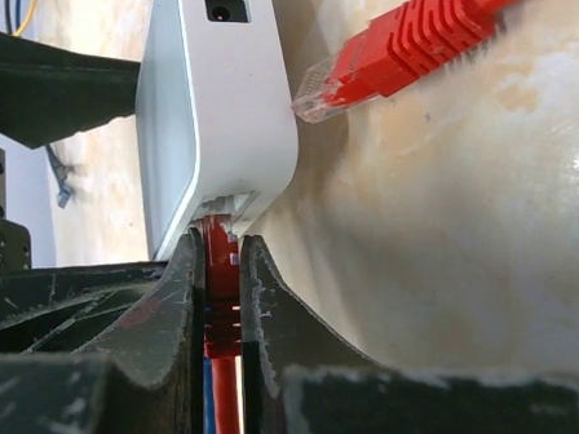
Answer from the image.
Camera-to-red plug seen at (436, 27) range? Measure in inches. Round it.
Estimated at 4 inches.
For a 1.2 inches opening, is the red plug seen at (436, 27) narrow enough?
yes
